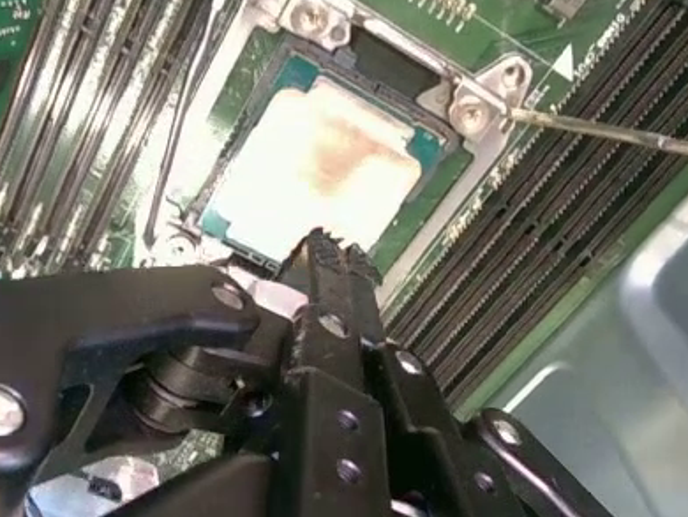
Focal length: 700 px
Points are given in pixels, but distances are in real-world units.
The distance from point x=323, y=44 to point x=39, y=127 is three inches.
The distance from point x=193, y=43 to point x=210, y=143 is one inch.
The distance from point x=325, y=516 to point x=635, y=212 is six inches.
